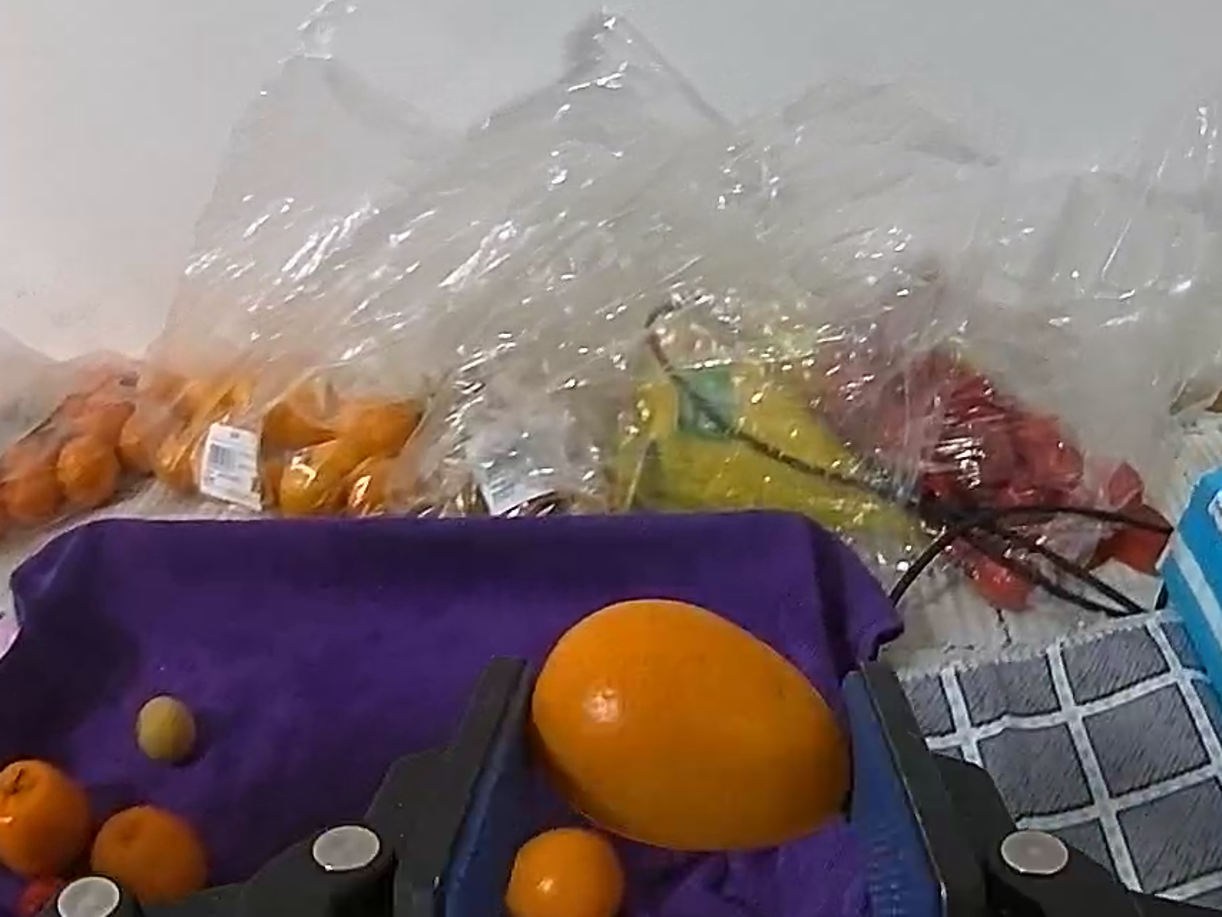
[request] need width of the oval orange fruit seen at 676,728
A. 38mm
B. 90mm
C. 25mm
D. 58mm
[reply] A
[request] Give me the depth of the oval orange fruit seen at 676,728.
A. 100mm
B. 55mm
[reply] A
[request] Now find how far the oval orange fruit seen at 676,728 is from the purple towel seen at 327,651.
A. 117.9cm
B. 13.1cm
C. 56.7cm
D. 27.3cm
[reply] D
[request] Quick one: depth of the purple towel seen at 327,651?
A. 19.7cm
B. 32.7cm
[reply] B
